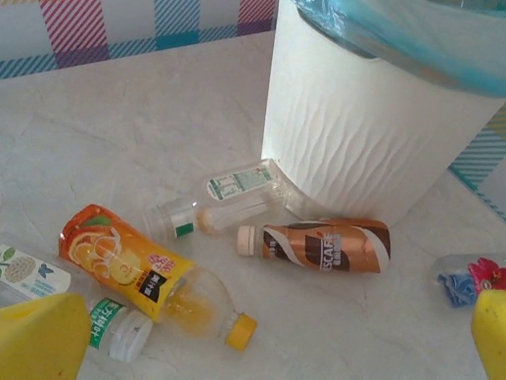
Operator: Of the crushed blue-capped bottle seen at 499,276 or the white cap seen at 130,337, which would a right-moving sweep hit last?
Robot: the crushed blue-capped bottle
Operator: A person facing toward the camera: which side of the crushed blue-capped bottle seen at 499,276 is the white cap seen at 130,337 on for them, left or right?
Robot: right
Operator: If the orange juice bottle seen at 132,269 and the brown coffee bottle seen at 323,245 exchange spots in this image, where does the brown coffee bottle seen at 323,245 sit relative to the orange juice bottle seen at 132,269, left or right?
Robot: left
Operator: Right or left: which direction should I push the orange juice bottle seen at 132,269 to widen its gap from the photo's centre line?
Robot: left
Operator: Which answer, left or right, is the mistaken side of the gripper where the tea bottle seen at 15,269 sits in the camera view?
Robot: right
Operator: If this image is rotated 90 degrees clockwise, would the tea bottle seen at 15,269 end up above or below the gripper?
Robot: above
